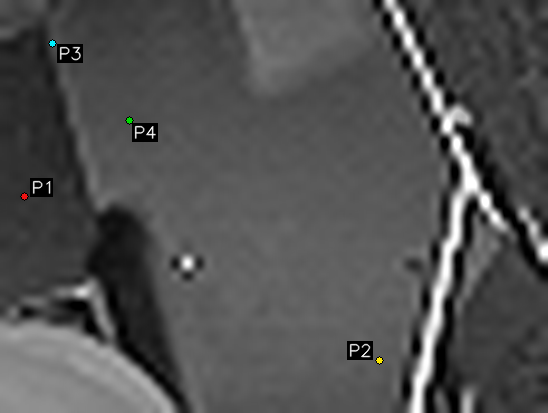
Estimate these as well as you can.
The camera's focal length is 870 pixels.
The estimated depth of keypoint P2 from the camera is 50.5 cm.
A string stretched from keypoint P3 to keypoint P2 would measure 31.8 cm.
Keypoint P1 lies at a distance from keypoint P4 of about 11.5 cm.
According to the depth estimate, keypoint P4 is 58.3 cm from the camera.
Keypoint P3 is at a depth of 61.7 cm.
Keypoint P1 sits 63.4 cm from the camera.
